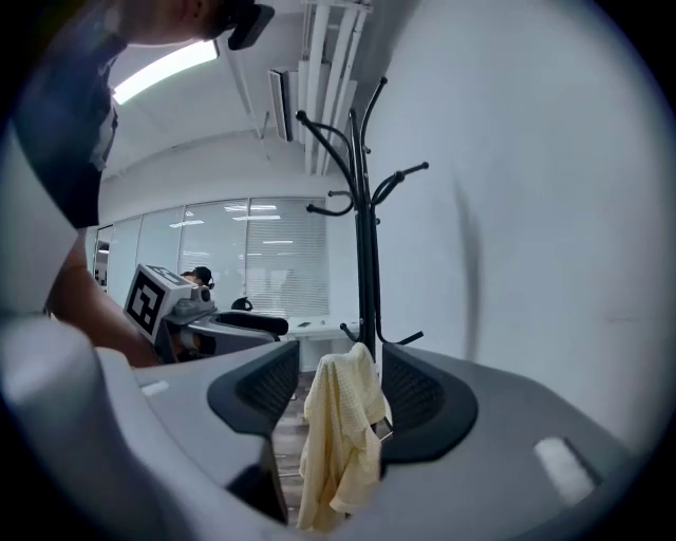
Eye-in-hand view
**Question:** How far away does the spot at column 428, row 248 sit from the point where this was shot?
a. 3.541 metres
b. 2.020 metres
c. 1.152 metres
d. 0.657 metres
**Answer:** d

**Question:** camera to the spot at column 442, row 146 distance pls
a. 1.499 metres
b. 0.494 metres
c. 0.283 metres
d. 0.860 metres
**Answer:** b

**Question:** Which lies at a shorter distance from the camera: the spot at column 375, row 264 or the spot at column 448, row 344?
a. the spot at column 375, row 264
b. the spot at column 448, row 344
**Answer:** a

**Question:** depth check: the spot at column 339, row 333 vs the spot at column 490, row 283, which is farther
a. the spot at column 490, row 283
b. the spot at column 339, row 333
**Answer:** b

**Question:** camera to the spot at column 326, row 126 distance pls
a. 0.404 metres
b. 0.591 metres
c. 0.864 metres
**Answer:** a

